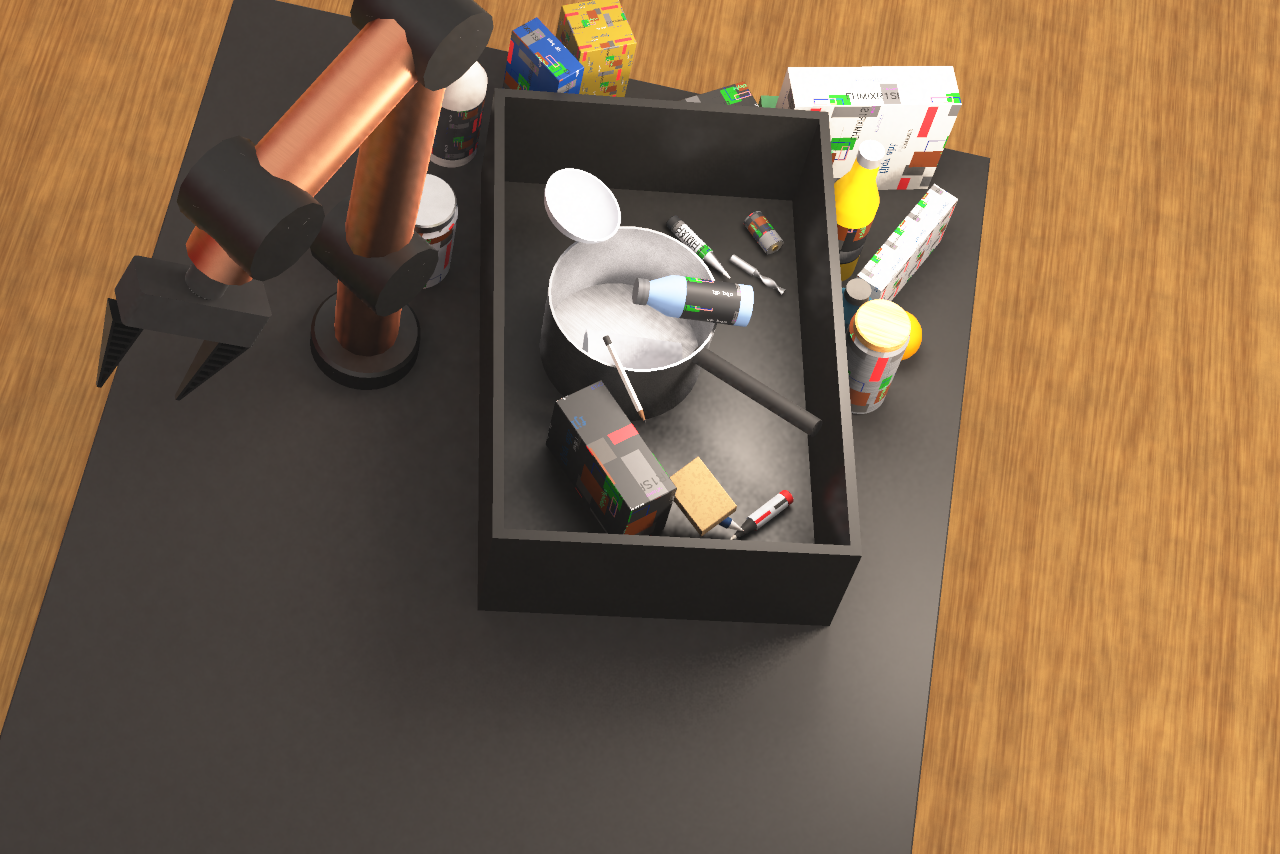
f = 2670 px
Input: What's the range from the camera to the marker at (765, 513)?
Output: 10.0 ft.
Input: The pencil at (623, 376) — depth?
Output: 9.9 ft.
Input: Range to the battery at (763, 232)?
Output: 10.7 ft.
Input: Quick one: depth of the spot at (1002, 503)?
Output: 13.6 ft.
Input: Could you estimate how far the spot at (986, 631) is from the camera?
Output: 13.2 ft.
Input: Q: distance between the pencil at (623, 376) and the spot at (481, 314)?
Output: 0.7 ft.
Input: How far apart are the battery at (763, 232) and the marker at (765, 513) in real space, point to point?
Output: 1.3 ft.
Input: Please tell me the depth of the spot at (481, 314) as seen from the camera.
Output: 10.3 ft.
